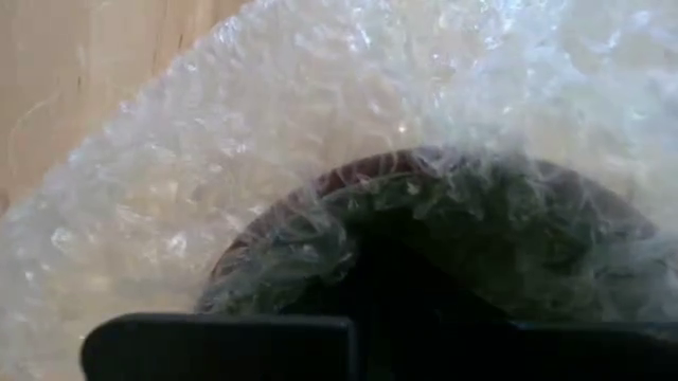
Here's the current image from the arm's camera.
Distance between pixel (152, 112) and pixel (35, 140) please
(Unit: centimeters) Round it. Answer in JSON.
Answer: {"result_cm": 6}
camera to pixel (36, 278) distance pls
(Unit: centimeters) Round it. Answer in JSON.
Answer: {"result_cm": 15}
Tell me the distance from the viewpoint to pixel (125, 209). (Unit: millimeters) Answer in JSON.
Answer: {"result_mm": 153}
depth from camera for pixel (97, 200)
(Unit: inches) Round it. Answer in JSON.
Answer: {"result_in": 6}
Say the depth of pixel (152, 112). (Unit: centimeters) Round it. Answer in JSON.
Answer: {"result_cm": 15}
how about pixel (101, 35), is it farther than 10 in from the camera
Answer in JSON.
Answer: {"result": false}
